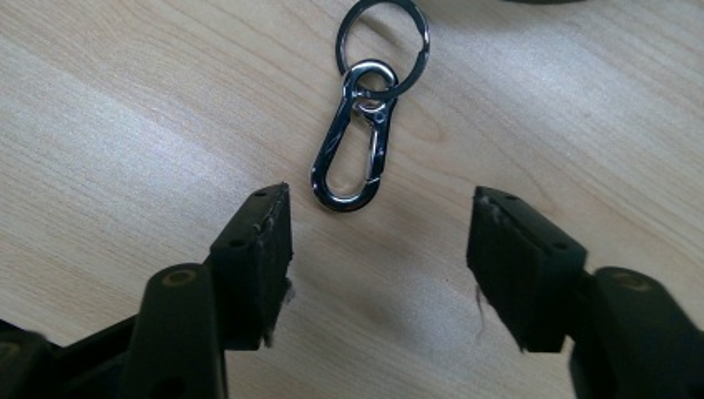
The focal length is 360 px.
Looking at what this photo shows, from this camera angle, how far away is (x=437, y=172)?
0.123m

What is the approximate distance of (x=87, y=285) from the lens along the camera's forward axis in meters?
0.128

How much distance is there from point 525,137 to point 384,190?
0.051 meters

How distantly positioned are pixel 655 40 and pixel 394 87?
0.087 metres

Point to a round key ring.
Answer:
(382,40)

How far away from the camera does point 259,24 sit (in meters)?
0.113

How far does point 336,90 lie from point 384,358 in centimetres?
9.9

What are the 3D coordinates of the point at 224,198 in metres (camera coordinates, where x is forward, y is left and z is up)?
(0.123, 0.043, 0.000)

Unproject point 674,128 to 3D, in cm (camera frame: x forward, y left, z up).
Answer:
(12.2, -11.0, 2.4)

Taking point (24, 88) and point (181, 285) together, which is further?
point (24, 88)

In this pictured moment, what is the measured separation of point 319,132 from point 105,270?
0.297 ft

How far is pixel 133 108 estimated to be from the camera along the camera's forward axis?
0.117m

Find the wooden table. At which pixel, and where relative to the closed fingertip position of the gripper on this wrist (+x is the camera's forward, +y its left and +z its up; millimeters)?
[125, 125], offset (6, 83, 31)

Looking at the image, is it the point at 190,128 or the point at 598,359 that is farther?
the point at 190,128

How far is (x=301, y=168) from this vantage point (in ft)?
0.401

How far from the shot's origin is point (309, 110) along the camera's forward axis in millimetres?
118

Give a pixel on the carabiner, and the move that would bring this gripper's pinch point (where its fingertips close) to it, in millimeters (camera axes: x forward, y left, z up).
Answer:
(354, 137), offset (8, 8, 27)

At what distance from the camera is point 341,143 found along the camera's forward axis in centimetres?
12.1

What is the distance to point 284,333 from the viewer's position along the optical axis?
0.437 ft

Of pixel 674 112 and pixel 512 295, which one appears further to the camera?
pixel 674 112
